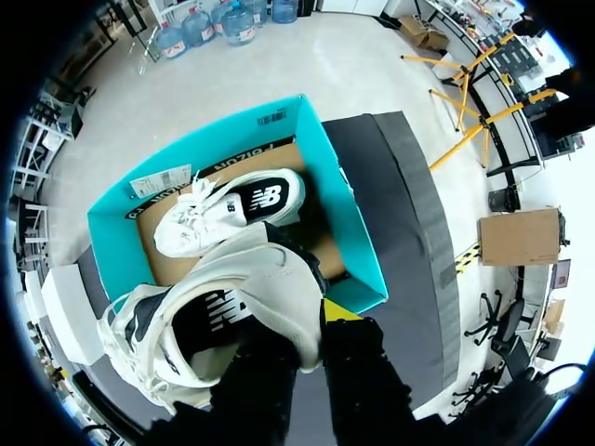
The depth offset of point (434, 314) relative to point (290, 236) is 5.8 cm.
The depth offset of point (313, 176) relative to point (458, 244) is -96.9 cm.
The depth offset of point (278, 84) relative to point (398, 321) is 72.8 cm.
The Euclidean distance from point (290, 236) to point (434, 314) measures 42.5 cm.
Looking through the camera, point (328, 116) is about 116.0 cm away.
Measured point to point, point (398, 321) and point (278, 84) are 153.0 cm apart.
